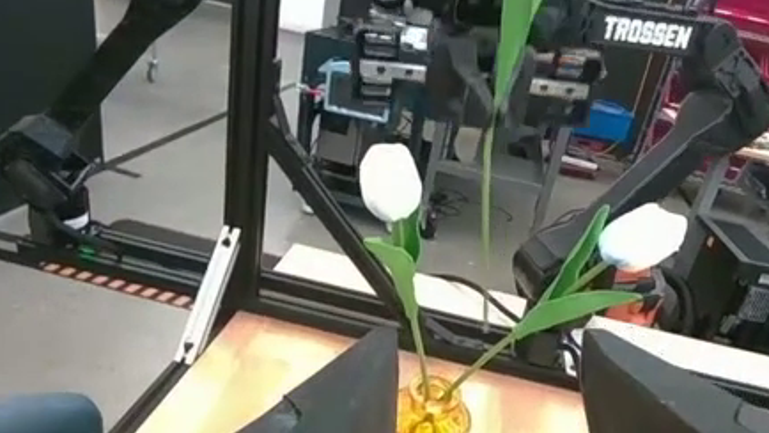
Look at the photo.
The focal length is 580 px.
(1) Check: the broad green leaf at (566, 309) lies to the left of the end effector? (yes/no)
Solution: No.
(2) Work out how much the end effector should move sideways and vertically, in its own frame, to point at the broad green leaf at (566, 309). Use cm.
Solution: Right: 7.0 centimeters, down: 10.6 centimeters.
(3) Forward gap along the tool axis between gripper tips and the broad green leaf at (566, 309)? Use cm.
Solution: Approximately 23.0 centimeters.
